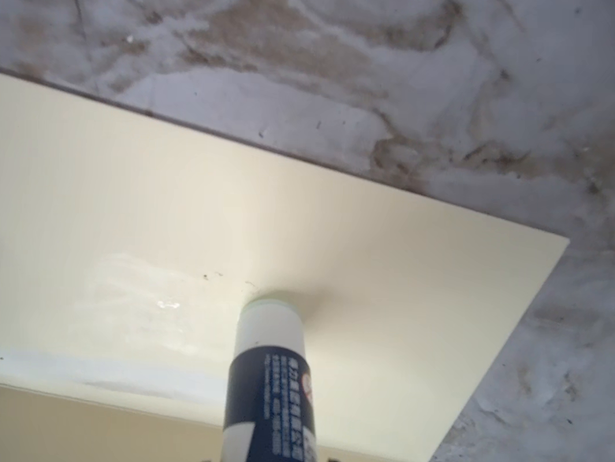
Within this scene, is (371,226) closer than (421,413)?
Yes

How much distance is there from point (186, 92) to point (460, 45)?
75 millimetres

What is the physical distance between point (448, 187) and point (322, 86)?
4.9 centimetres

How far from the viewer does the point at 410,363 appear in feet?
0.50

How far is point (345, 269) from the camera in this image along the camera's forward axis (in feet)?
0.44

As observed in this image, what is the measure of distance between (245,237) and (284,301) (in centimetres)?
2.6

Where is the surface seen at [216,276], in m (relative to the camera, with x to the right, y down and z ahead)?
(-0.031, 0.015, 0.130)

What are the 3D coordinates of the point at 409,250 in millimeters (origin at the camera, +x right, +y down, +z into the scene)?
(33, 7, 133)

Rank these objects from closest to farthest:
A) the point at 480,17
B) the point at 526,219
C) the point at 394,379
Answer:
the point at 480,17
the point at 526,219
the point at 394,379

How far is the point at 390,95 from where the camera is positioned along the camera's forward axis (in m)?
0.12

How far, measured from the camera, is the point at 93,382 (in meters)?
0.14

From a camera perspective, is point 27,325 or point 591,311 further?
point 591,311

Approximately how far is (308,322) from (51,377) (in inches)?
4.01

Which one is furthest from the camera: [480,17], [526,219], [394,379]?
[394,379]

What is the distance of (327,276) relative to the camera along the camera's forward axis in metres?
0.13

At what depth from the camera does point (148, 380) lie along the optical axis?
143 millimetres

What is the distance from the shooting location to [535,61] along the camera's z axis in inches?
4.57

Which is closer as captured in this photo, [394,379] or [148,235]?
[148,235]

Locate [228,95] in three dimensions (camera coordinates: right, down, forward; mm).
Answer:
(-23, -35, 110)

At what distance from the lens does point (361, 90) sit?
0.11m

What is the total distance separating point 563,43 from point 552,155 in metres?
0.03

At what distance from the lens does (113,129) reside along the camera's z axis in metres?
0.11

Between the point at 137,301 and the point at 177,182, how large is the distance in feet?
0.14
